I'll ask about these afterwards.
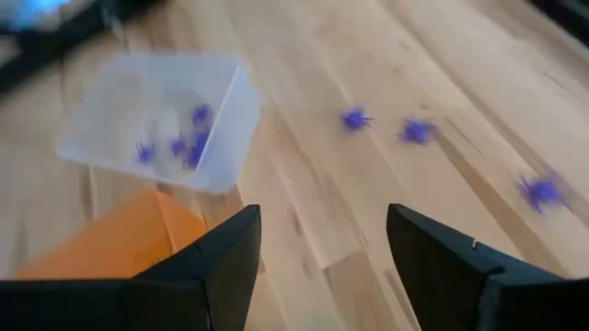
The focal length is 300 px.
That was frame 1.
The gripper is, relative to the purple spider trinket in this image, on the left.
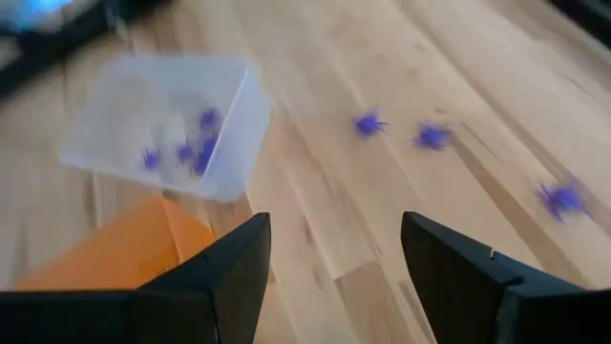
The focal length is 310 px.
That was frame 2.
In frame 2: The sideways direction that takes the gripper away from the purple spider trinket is left.
